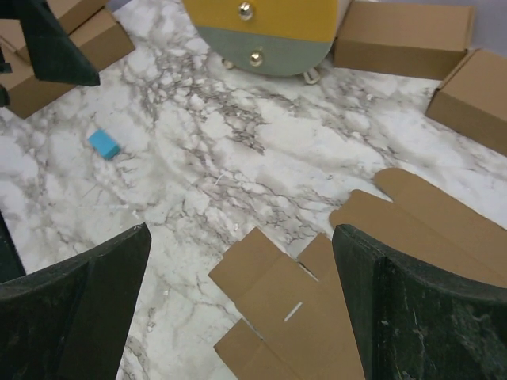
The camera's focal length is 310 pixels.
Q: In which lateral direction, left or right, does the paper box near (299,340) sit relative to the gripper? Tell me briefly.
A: Right.
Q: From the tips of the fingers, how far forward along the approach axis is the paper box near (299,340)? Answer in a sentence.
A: I'd say 1.1 centimetres.
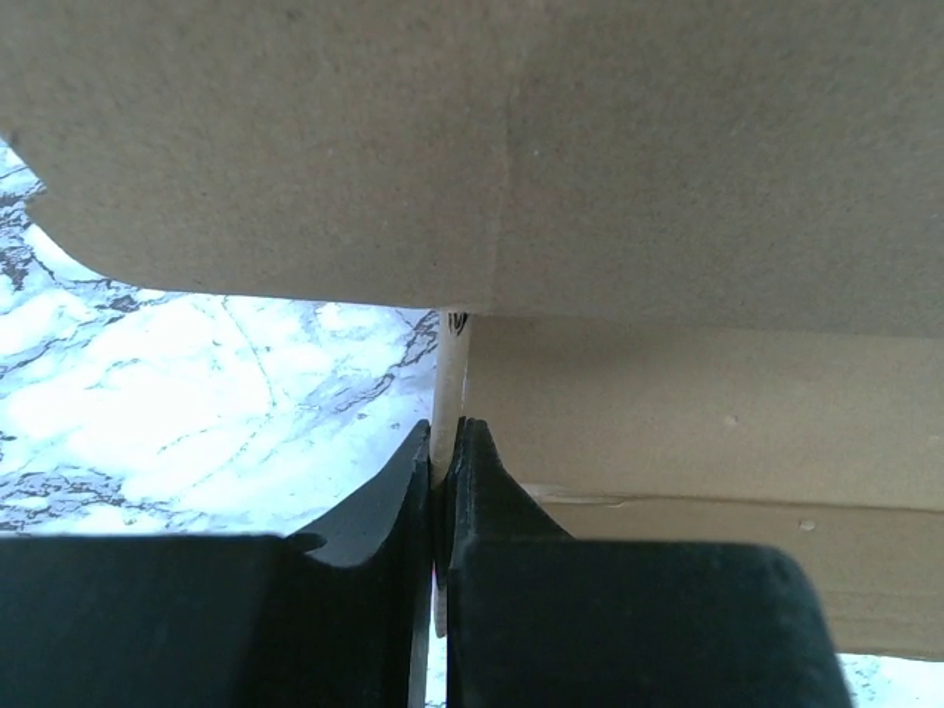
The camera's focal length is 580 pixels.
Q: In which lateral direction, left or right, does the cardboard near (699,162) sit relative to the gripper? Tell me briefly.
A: Right.
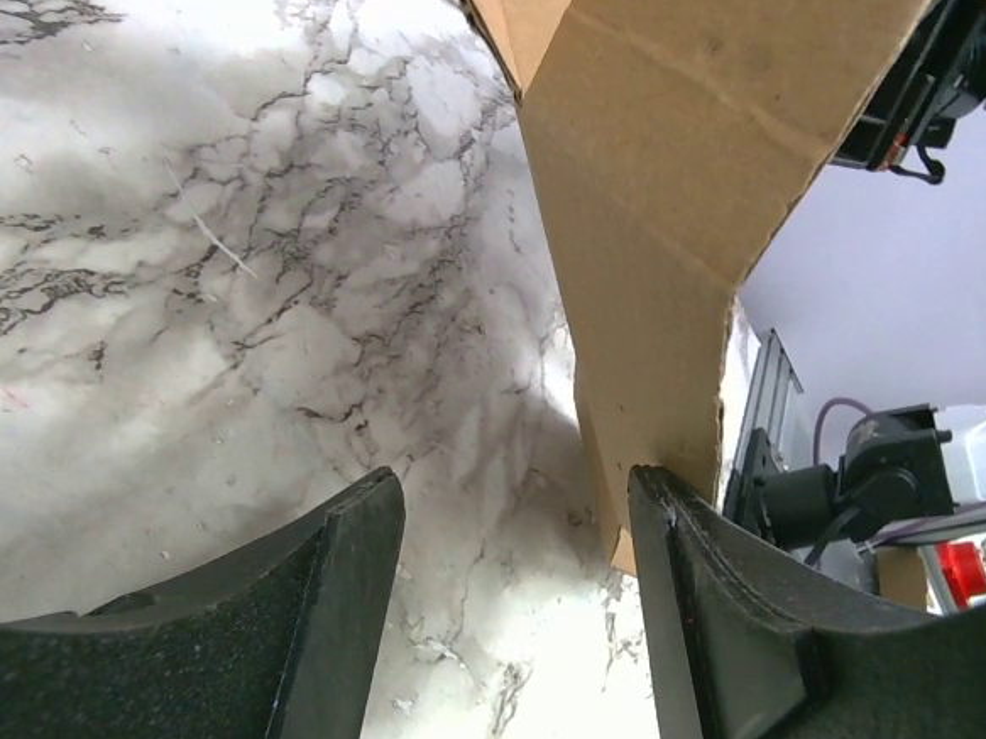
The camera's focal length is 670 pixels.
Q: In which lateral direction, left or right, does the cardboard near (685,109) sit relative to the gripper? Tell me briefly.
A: Right.
